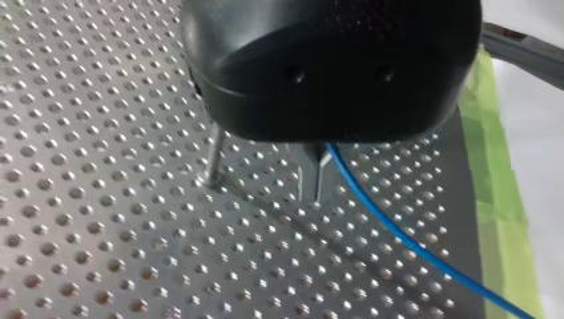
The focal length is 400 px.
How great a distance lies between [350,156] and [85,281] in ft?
0.719

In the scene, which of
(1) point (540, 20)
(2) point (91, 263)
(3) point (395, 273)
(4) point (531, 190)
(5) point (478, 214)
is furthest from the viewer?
(1) point (540, 20)

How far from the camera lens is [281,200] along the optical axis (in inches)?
12.11

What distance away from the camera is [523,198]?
0.378 m

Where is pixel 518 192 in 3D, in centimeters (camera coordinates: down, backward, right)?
(1.9, -38.0, 21.7)

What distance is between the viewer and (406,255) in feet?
1.039

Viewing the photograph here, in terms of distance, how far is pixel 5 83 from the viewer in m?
0.295

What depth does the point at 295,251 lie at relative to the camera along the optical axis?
28.9 centimetres

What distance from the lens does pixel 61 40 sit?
32.8cm

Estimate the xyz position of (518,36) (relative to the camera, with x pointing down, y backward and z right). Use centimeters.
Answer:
(-18.0, -53.8, 30.7)

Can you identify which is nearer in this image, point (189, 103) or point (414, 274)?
point (414, 274)

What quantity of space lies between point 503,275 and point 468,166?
0.104m

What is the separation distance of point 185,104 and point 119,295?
156 millimetres

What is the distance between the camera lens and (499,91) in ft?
1.479

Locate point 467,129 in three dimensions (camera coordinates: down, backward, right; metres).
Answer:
(-0.043, -0.407, 0.182)

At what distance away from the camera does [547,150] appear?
42.3cm

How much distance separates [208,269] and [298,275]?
0.062 m

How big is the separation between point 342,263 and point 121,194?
162 mm

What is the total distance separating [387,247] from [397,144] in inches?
4.12

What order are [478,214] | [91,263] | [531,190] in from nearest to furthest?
[91,263], [478,214], [531,190]

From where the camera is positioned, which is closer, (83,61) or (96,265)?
(96,265)

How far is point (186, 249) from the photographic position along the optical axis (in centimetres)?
26.9
